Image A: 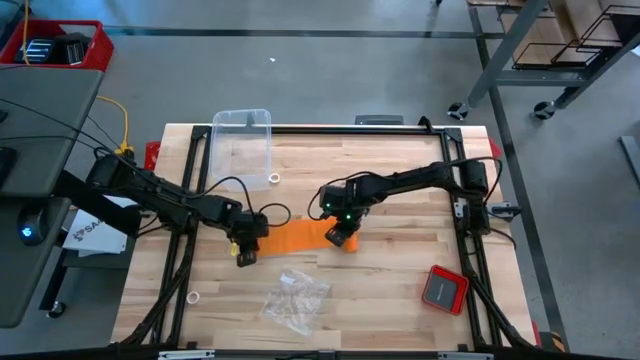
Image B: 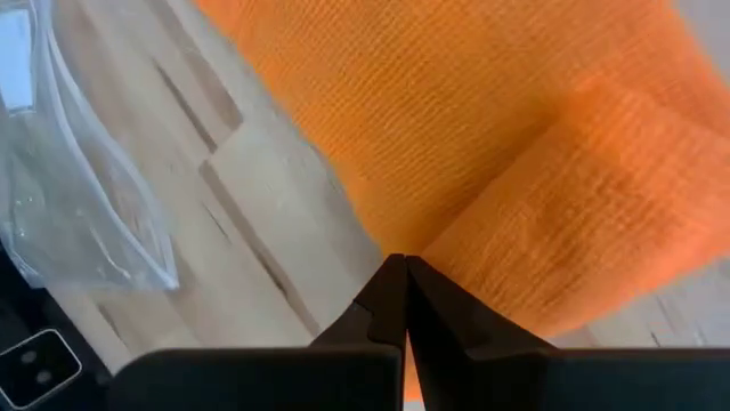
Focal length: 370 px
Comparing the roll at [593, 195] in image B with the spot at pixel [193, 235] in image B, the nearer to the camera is the roll at [593, 195] in image B.
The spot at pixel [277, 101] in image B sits 141 mm from the camera.
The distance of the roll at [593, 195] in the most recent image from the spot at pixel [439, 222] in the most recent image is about 48 mm.
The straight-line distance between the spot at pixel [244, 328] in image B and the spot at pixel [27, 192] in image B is 171 mm.
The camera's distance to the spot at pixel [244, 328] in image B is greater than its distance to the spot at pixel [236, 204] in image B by 30 mm.
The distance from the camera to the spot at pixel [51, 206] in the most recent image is 234 mm.
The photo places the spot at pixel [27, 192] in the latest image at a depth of 233 mm.
